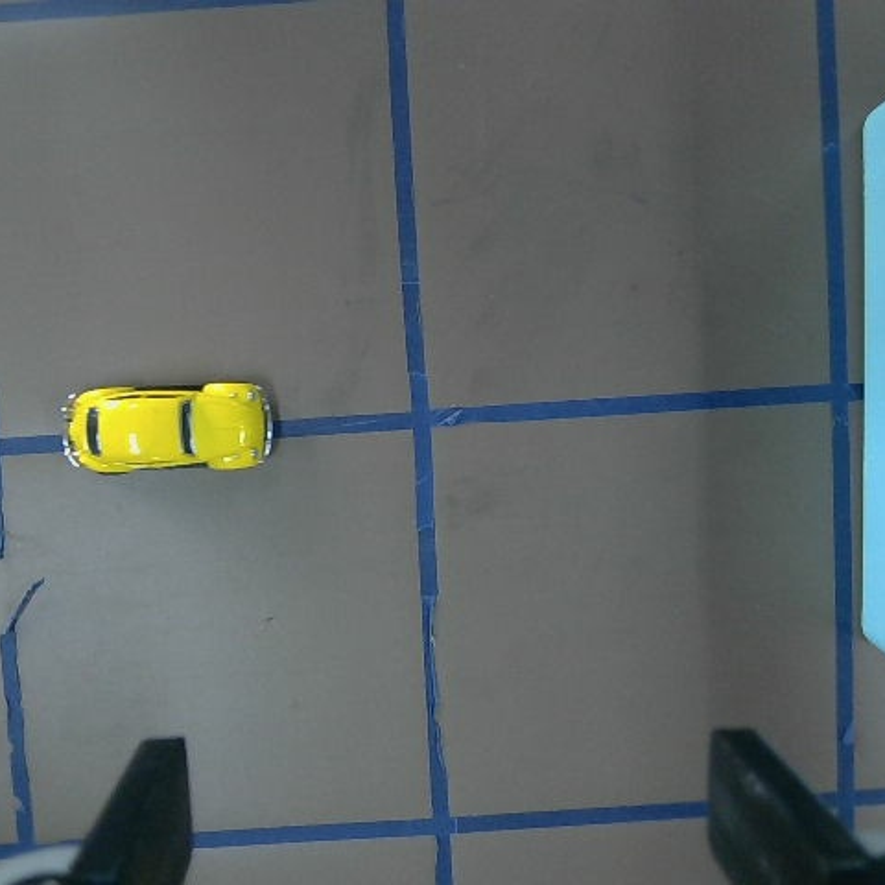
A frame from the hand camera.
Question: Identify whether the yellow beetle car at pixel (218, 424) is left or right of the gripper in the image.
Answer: I'd say left.

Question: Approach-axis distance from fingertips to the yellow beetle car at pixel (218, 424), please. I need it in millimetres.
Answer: Close to 293mm.

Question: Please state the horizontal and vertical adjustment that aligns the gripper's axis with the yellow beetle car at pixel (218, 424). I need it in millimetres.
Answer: It's 98mm to the left and 41mm up.

